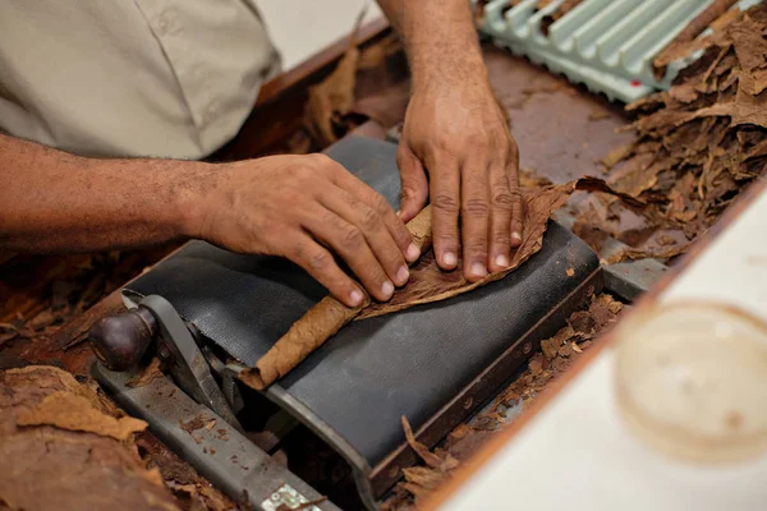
<question>What's the distance to the dried tobacco leaf at (416, 288) from the camera position? No need to be exact.</question>
<answer>approx. 29 inches</answer>
<question>Does the gap between the lens and the rolled cigar at (318, 323) exceed 70 inches? Reply YES or NO.</question>
<answer>NO</answer>
<question>Guess how far the point at (193, 395) is from the lens. No need to be exact.</question>
<answer>approx. 31 inches</answer>
<question>If I'm looking through this camera, how far away is the point at (22, 30)? No need to be exact.</question>
<answer>approx. 34 inches</answer>
<question>In three-dimensional space, how far apart are the dried tobacco leaf at (416, 288) and the point at (252, 61)? No need to be exact.</question>
<answer>approx. 15 inches</answer>
